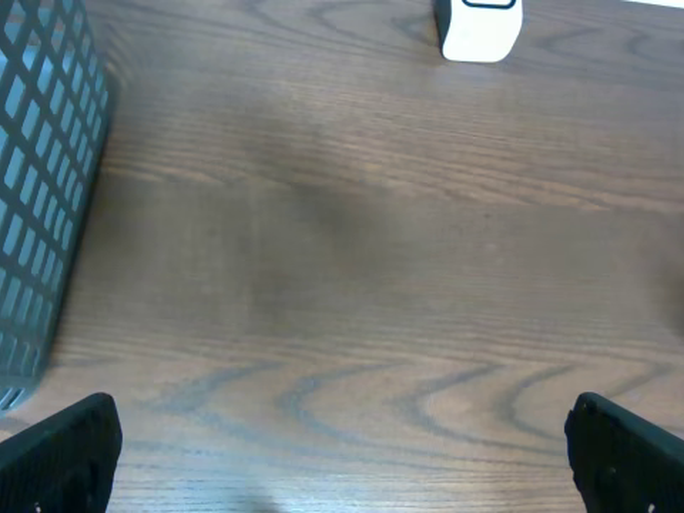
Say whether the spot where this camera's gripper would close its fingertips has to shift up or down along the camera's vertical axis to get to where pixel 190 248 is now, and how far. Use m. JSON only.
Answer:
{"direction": "up", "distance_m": 0.042}

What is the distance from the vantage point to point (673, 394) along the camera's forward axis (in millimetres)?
480

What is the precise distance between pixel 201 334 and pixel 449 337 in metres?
0.241

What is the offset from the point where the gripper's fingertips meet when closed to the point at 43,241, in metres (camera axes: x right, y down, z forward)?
(-0.222, -0.045, 0.248)

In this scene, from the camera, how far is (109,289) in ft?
1.419

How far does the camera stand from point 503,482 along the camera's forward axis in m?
0.427

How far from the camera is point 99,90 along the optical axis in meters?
0.425

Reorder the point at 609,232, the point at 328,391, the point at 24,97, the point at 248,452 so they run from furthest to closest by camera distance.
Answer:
the point at 609,232 > the point at 328,391 > the point at 248,452 > the point at 24,97

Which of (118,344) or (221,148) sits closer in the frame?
(118,344)

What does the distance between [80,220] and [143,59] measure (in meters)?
0.216

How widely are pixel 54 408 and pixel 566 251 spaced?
0.531 m

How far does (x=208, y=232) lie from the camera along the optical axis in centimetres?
46.6

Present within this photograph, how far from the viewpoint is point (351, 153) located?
52.0 centimetres

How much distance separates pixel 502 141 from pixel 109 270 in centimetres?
45.6

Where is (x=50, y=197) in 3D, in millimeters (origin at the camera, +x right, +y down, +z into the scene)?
(-221, -45, 348)

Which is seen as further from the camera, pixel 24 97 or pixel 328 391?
pixel 328 391

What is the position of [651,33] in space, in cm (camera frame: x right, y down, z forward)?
(44.7, -32.2, 66.3)

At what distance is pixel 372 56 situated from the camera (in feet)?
1.875

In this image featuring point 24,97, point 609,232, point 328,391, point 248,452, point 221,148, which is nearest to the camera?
point 24,97

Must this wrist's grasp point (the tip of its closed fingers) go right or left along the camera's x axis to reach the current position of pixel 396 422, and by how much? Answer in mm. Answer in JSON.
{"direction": "right", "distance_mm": 52}

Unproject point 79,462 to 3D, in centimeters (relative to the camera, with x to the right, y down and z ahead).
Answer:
(-4.7, 3.7, 8.1)

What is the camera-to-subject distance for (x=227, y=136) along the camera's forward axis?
1.656 ft

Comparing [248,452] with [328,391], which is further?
[328,391]

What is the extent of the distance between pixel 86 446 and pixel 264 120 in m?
0.475

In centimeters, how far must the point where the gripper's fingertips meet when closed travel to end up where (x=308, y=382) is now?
34.7

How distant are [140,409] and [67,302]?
0.396 feet

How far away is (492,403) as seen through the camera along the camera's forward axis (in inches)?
17.69
